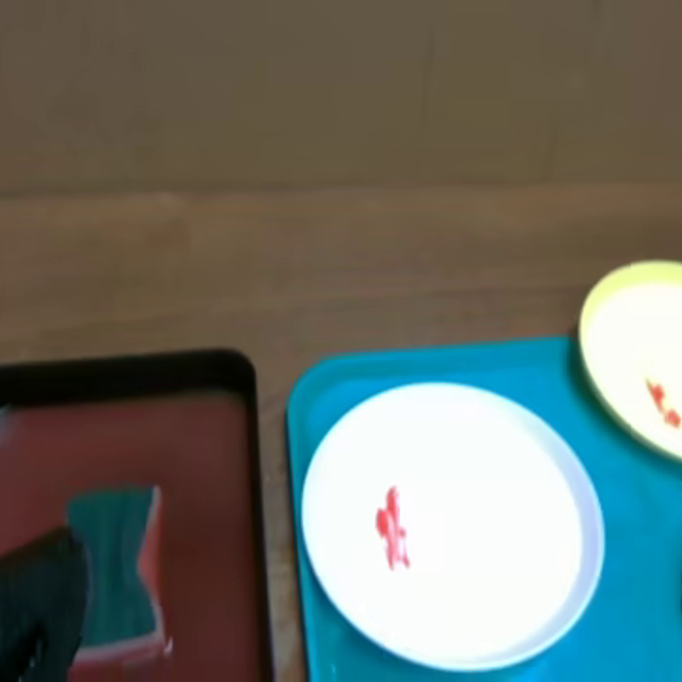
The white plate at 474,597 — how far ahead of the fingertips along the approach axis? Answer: Looks like 0.189 meters.
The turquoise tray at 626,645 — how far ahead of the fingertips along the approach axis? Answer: Looks like 0.171 meters.
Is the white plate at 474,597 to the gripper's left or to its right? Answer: right
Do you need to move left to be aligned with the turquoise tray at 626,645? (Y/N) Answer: N
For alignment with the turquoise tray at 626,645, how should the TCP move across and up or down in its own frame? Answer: Go 0.137 meters to the right and 0.242 meters down.
